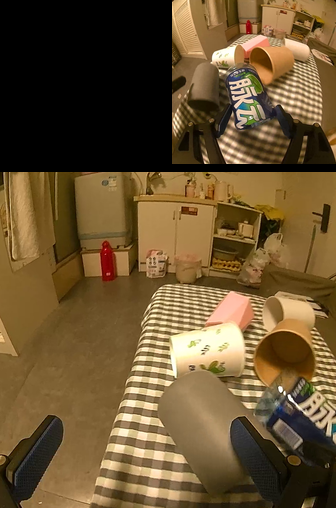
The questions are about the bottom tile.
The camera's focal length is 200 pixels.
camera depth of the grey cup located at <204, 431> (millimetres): 137
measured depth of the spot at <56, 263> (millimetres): 1389
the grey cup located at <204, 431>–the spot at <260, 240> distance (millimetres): 2249
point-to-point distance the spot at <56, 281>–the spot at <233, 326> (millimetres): 1578
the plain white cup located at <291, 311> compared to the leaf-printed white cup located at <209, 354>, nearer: leaf-printed white cup
